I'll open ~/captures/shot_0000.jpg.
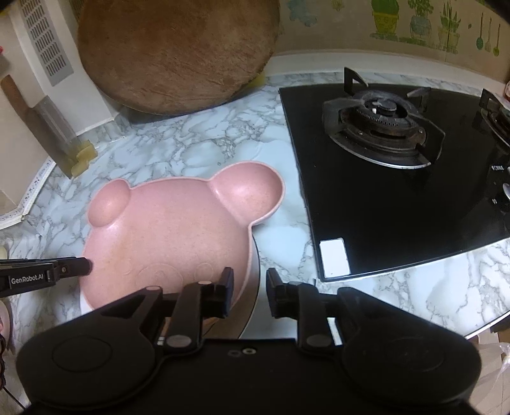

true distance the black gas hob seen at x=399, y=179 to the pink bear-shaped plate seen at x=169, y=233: 0.272 meters
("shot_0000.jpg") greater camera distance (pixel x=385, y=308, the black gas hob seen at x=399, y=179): the black gas hob seen at x=399, y=179
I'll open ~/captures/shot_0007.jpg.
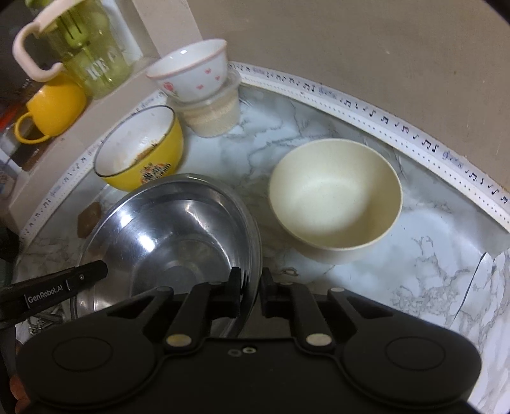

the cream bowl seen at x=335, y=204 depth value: 0.237 meters
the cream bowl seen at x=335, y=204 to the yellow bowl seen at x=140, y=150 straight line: 0.290 meters
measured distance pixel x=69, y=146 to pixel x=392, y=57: 0.416 meters
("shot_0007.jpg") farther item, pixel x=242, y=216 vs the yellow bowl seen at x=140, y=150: the yellow bowl seen at x=140, y=150
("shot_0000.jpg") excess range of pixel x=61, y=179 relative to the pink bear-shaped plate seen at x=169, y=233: 0.190 meters
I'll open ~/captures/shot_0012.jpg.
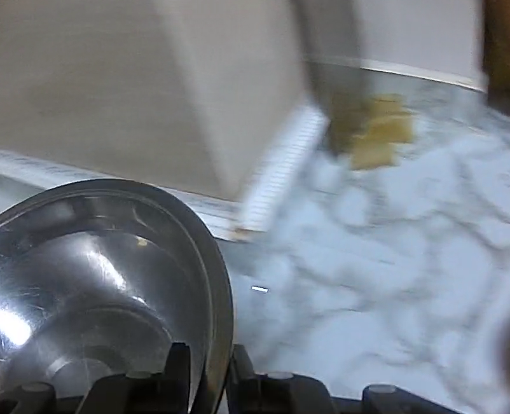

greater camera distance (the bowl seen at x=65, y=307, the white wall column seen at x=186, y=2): the white wall column
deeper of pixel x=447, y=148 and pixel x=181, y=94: pixel x=447, y=148
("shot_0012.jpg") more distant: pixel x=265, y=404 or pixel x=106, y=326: pixel x=106, y=326
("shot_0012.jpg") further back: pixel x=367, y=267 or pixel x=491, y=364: pixel x=367, y=267
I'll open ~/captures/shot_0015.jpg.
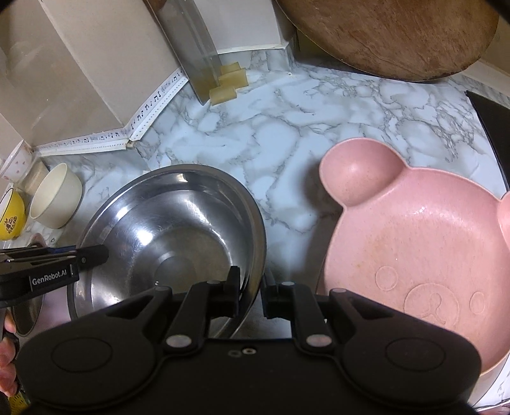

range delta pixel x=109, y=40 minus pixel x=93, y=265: 0.032 meters
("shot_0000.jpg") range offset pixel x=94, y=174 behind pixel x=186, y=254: 0.200 meters
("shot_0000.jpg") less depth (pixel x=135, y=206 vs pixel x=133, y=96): pixel x=135, y=206
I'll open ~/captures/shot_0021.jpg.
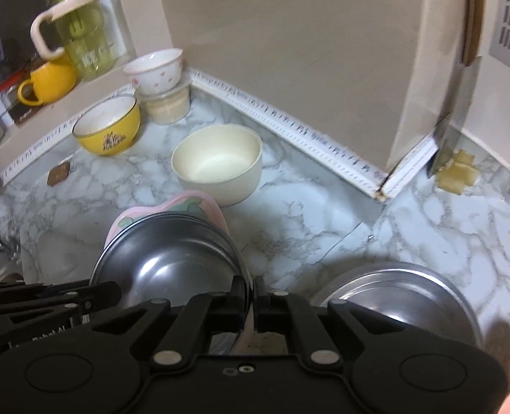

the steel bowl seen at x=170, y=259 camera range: 0.184 meters
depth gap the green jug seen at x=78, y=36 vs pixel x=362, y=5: 0.188 meters
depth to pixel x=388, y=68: 0.178 meters
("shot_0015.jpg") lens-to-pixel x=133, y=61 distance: 0.236 meters
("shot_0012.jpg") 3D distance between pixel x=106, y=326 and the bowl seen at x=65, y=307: 0.024 meters
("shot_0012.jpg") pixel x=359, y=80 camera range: 0.464 meters
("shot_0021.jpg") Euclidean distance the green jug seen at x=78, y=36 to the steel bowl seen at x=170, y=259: 0.481 meters
